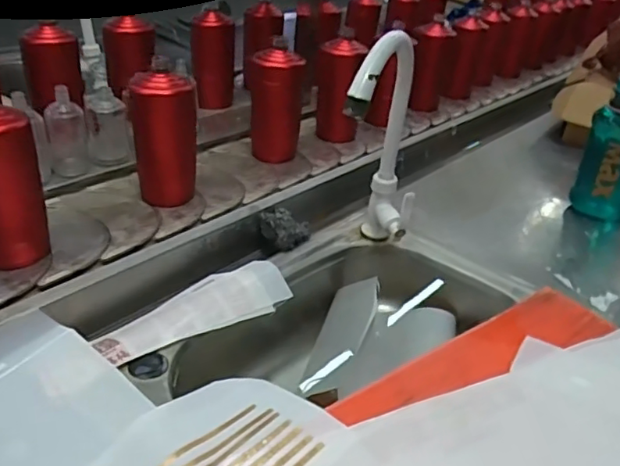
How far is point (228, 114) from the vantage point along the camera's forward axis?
41.80 inches

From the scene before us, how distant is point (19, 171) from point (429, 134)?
0.76m

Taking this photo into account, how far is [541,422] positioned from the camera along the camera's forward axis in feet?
1.72

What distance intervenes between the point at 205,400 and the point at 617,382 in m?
0.41

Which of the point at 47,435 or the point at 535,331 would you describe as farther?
the point at 535,331

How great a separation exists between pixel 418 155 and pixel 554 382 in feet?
1.92

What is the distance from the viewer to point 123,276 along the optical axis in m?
0.65

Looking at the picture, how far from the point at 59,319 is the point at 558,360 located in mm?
529

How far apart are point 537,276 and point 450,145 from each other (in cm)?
42.7

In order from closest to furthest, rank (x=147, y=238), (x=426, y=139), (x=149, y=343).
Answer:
1. (x=149, y=343)
2. (x=147, y=238)
3. (x=426, y=139)

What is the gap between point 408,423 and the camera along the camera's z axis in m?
0.51

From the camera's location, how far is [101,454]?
0.48 metres

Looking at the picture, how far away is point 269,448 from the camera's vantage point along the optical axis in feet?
1.56

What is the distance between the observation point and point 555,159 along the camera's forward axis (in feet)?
3.71

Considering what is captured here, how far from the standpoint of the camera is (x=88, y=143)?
0.82 m

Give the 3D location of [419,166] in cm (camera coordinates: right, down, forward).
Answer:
(20.9, -12.7, 107.9)

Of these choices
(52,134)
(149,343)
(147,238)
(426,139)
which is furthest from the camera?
(426,139)

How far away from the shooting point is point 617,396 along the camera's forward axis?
1.833 feet

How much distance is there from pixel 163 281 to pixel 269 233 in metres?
0.16

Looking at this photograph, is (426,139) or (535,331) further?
(426,139)

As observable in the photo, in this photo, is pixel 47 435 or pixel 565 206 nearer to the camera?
pixel 47 435

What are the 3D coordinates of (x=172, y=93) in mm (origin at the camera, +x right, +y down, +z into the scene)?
(-177, -180, 731)

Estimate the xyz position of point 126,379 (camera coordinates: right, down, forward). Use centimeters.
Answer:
(-17.6, 14.0, 54.1)
